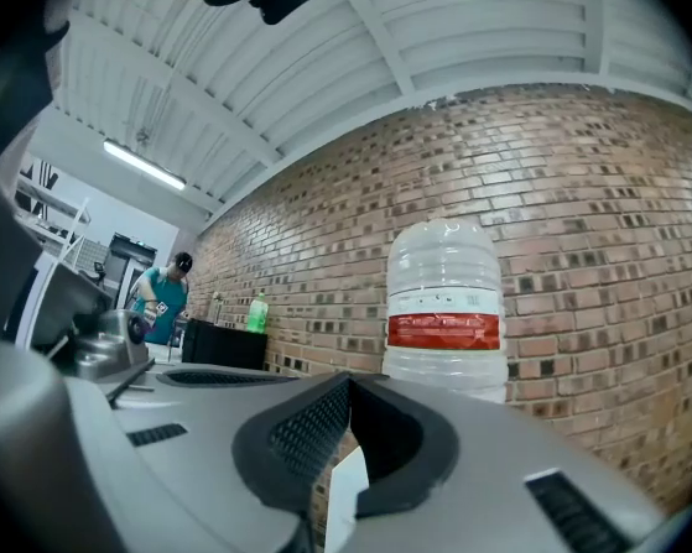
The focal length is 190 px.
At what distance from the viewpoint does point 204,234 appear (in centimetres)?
257.5

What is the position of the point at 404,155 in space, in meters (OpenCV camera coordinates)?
(0.288, -0.608, 0.820)

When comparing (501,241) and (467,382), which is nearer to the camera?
(467,382)

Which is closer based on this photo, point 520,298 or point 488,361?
point 488,361

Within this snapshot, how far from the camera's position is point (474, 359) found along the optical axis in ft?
0.744

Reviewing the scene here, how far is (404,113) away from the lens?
93.9 centimetres

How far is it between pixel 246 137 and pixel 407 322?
221.6 centimetres

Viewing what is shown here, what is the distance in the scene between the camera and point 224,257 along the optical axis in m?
1.668

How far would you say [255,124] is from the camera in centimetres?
150.2

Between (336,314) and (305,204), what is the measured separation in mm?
753

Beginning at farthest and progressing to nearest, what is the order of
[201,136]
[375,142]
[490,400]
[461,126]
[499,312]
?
[201,136] > [375,142] > [461,126] > [499,312] > [490,400]

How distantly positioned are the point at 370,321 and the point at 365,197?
58.2cm

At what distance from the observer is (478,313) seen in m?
0.246

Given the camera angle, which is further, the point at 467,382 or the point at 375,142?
the point at 375,142

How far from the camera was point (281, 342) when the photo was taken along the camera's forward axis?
873mm

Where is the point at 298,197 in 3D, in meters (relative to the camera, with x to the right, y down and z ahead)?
(-0.321, -0.541, 1.207)

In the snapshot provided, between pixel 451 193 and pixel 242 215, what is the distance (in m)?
1.884

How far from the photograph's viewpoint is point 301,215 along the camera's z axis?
111.1 cm

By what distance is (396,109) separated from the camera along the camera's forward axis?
988 mm

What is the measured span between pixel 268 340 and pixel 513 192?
1.276 metres

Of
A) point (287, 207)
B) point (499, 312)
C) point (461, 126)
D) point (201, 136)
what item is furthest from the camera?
point (201, 136)

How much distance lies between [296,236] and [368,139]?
0.767 meters

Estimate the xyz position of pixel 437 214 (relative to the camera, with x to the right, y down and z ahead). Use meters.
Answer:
(0.341, -0.232, 0.640)
